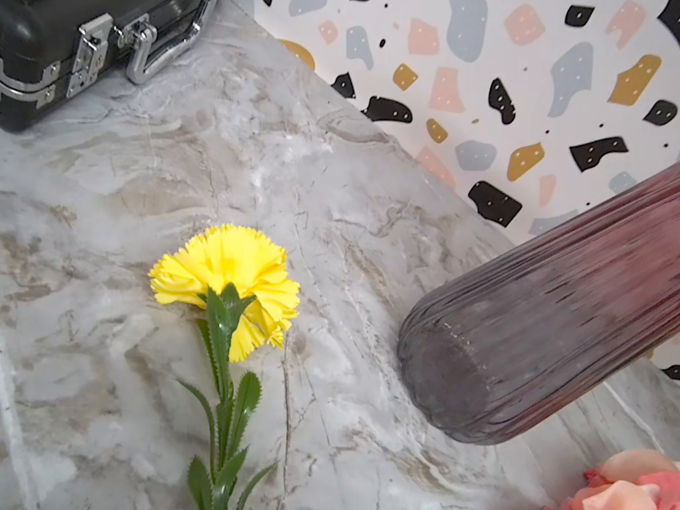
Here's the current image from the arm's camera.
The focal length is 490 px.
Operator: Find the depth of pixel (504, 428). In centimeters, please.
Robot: 31.6cm
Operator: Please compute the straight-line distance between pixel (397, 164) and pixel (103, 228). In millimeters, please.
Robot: 312mm
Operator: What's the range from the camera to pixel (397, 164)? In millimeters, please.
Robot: 501mm
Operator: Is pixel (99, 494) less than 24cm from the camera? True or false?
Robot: True
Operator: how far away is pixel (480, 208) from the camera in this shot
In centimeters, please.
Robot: 58.4cm
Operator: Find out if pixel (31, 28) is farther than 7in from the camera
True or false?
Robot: True
